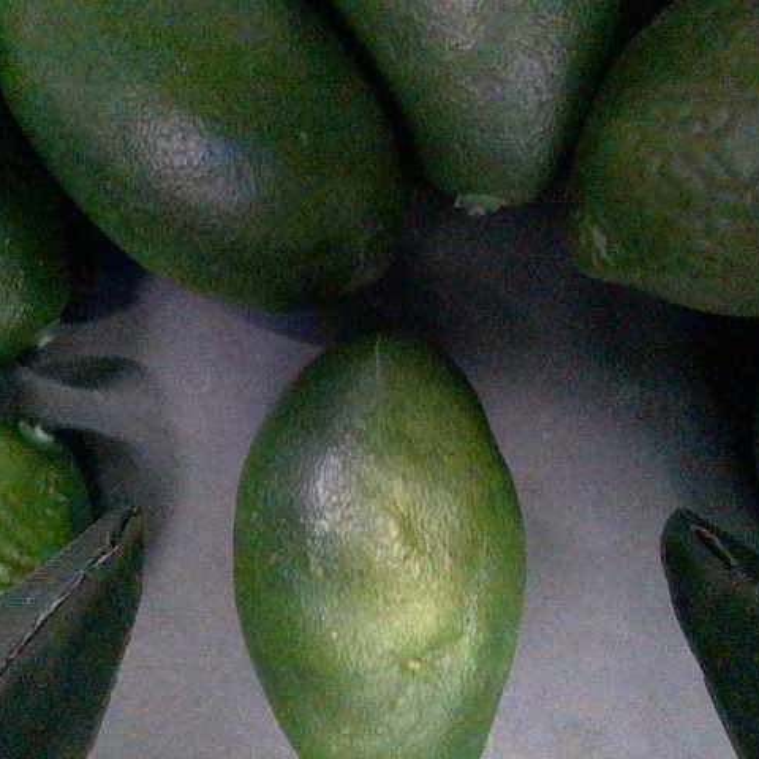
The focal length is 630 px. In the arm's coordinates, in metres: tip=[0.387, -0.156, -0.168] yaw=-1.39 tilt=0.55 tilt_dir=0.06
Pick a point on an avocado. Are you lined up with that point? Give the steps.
Avocado: at (380, 546)
Going straight down, the gripper lands at: (397, 523)
Gap right in the picture ≈ -0.003 m
Gap up in the picture ≈ -0.004 m
Picture right, in the arm's axes = (cos(yaw), sin(yaw)) = (cos(-1.39), sin(-1.39)) = (0.180, -0.984)
Picture up, in the arm's axes = (-sin(yaw), cos(yaw)) = (0.984, 0.180)
Move = gap right * picture right + gap up * picture up = -0.003 * (0.180, -0.984) + (-0.004) * (0.984, 0.180) = (-0.004, 0.002) m
Goal = tip + move = (0.387, -0.156) + (-0.004, 0.002) = (0.383, -0.154) m
Distance to move = sqrt((-0.004)^2 + 0.002^2) = 0.004 m
Lined up (within 0.02 m)? 0.004 < 0.02, so yes
